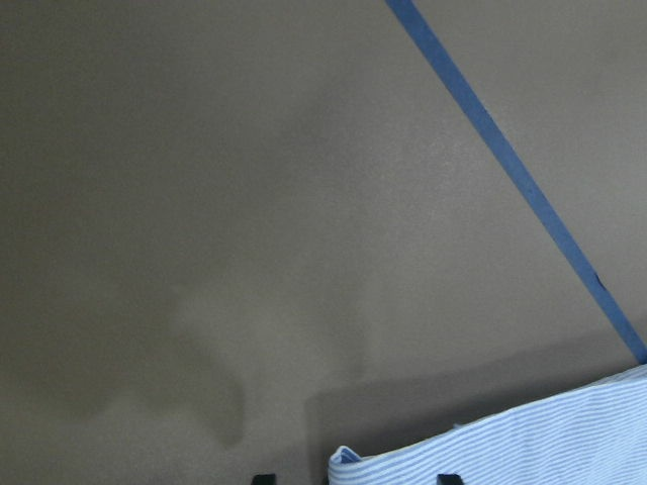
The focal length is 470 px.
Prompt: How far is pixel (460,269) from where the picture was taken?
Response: Pixel (460,269) appears at a camera distance of 211 mm.

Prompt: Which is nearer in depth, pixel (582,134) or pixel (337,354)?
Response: Between pixel (582,134) and pixel (337,354), the lens is nearest to pixel (337,354).

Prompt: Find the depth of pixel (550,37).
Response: The distance between the lens and pixel (550,37) is 224 mm.

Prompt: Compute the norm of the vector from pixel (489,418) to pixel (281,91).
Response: The real-world distance between pixel (489,418) and pixel (281,91) is approximately 169 mm.

